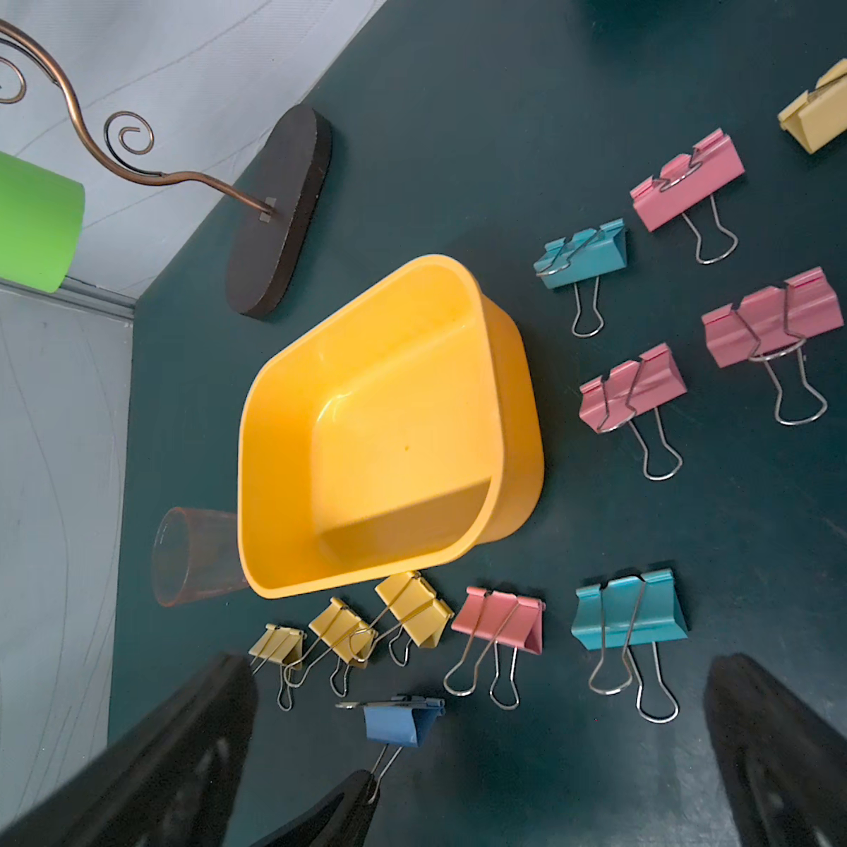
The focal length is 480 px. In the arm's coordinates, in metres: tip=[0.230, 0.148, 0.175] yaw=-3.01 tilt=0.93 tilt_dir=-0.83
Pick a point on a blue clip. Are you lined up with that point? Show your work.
Blue clip: at (580, 257)
Spot straight below the gripper: (687, 609)
Error right in the image ≈ -0.036 m
Error up in the image ≈ 0.176 m
Image right, in the arm's axes = (cos(yaw), sin(yaw)) = (cos(-3.01), sin(-3.01)) = (-0.991, -0.131)
Image up, in the arm's axes = (-sin(yaw), cos(yaw)) = (0.131, -0.991)
Move = error right × image right + error up × image up = -0.036 × (-0.991, -0.131) + 0.176 × (0.131, -0.991) = (0.059, -0.170) m
New position = tip + move = (0.230, 0.148) + (0.059, -0.170) = (0.289, -0.022) m
Length of the move = √(0.059² + (-0.170)²) = 0.180 m
Lined up (within 0.02 m)? 0.180 ≥ 0.02, so no
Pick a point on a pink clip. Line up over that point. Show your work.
Pink clip: at (703, 171)
Spot straight below the gripper: (687, 609)
Error right in the image ≈ 0.030 m
Error up in the image ≈ 0.201 m
Image right, in the arm's axes = (cos(yaw), sin(yaw)) = (cos(-3.01), sin(-3.01)) = (-0.991, -0.131)
Image up, in the arm's axes = (-sin(yaw), cos(yaw)) = (0.131, -0.991)
Move = error right × image right + error up × image up = 0.030 × (-0.991, -0.131) + 0.201 × (0.131, -0.991) = (-0.003, -0.203) m
New position = tip + move = (0.230, 0.148) + (-0.003, -0.203) = (0.227, -0.055) m
Length of the move = √((-0.003)² + (-0.203)²) = 0.203 m
Lined up before moving (within 0.02 m)? 0.203 ≥ 0.02, so no
